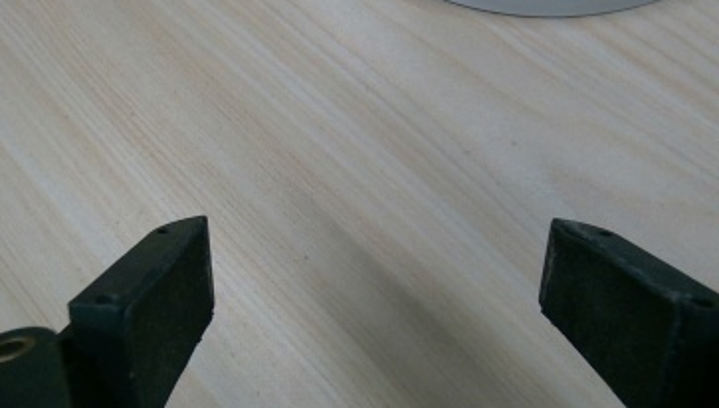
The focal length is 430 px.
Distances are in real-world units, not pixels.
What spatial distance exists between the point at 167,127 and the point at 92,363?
0.388 ft

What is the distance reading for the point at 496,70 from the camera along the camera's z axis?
15.7 cm

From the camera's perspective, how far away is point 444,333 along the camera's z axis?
13.9 cm

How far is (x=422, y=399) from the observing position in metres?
0.135

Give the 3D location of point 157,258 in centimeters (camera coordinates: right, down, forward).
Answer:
(-3.6, 1.0, 7.4)

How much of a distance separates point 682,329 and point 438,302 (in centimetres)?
8.2

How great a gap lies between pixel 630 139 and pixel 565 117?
0.022 metres

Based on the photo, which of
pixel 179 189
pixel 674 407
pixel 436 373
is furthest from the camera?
pixel 179 189

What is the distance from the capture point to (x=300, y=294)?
5.71 inches

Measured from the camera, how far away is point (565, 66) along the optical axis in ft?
0.510

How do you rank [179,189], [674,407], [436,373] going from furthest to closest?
[179,189] → [436,373] → [674,407]

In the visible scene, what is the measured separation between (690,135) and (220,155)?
16.1 centimetres

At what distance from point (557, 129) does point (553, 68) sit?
23 millimetres

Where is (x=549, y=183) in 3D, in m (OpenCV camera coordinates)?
(0.063, -0.007, 0.147)

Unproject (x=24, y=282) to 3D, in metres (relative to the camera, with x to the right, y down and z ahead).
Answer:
(-0.125, 0.029, 0.153)

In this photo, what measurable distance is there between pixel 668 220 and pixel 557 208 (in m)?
0.034

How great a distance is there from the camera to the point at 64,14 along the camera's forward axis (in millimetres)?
178

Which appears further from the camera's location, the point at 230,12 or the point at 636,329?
the point at 230,12

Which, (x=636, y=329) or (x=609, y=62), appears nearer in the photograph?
(x=636, y=329)

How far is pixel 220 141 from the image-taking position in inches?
6.28

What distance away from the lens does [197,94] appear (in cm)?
16.5

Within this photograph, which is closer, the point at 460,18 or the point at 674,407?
the point at 674,407

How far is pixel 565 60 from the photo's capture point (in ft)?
0.512
